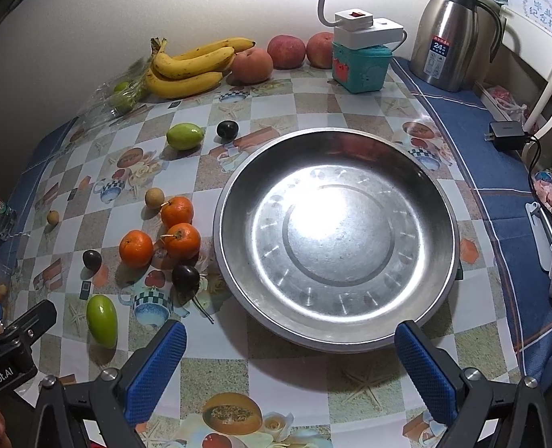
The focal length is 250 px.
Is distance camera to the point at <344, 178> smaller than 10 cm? No.
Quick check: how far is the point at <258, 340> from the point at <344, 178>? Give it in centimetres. 19.7 cm.
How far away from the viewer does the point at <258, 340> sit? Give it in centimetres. 20.0 cm.
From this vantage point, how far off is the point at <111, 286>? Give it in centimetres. 23.8 cm.
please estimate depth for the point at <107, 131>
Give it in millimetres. 397 mm.
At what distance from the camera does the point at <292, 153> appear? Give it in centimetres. 27.7 cm.
